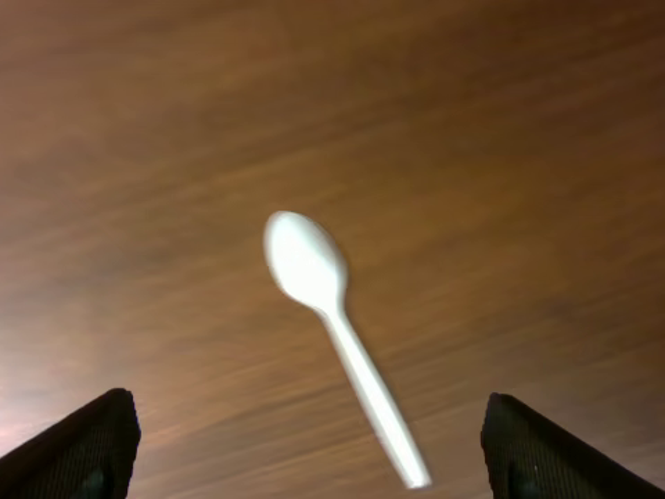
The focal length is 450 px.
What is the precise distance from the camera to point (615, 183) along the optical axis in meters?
0.28

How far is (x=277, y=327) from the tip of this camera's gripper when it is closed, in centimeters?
16.7

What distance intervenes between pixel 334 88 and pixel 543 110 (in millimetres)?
134

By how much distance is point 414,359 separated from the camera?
0.25 m

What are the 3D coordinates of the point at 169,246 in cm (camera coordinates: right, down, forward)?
(-10.0, -0.2, 27.1)

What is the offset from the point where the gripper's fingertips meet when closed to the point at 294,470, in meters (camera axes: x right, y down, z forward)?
(-0.015, 0.085, 0.146)

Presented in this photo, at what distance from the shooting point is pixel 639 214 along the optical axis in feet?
0.90

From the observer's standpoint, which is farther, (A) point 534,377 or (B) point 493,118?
(B) point 493,118

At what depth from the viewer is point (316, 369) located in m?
0.25

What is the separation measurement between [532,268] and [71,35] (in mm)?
346

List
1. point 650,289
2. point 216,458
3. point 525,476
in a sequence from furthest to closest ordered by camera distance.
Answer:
point 650,289, point 216,458, point 525,476

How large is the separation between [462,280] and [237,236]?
0.445 feet

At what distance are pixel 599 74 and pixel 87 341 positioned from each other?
0.36 metres

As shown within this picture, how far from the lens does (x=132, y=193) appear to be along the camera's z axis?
0.28 metres

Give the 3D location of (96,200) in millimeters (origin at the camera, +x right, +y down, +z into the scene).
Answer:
(-151, -31, 278)

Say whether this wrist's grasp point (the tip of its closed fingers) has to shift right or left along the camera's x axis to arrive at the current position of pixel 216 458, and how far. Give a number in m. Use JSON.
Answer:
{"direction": "left", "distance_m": 0.058}

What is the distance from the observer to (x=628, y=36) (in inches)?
11.90

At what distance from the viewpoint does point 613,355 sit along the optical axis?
0.25 meters

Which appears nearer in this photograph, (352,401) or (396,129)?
(352,401)

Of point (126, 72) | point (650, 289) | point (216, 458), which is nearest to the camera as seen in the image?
point (216, 458)

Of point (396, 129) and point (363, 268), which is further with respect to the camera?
point (396, 129)

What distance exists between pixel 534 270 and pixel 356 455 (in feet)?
0.47

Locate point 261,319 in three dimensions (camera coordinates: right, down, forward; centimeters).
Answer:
(-4.2, 4.1, 26.0)

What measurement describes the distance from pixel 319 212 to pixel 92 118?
16.7 cm

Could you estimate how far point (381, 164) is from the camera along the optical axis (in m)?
0.28

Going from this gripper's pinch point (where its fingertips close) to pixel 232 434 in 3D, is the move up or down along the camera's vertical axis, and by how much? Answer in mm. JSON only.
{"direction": "down", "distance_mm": 68}

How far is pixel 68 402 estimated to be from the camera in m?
0.25
